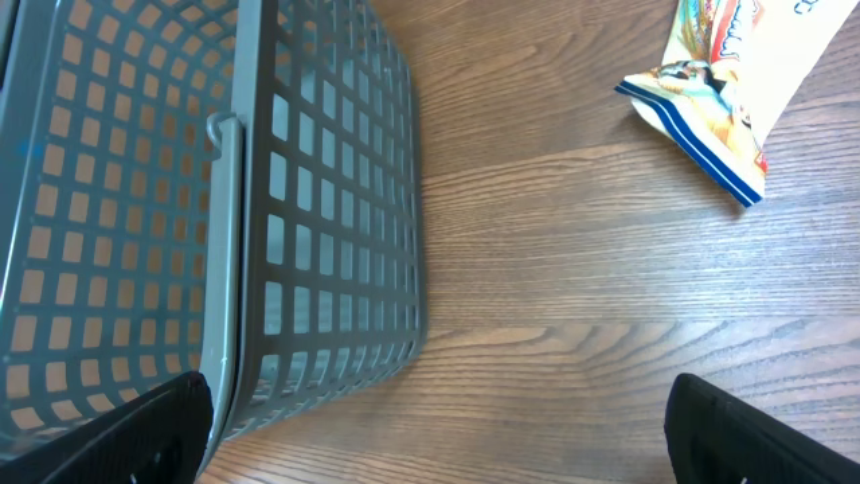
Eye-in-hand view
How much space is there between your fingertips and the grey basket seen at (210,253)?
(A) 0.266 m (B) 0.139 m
(B)
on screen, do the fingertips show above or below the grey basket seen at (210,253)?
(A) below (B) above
(A)
